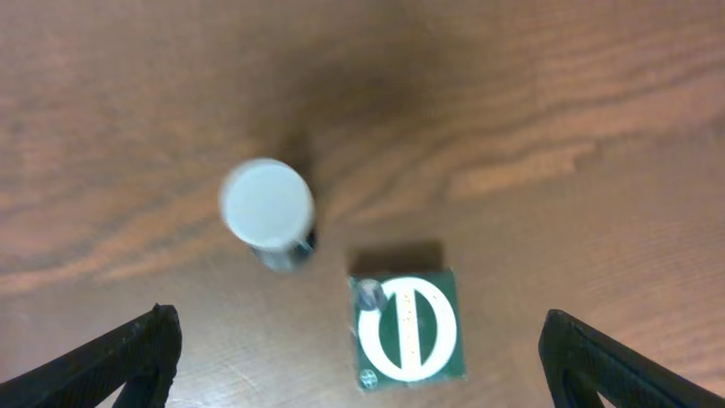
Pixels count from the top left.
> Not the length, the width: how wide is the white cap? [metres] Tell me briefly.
About 0.031 m, judging by the image.
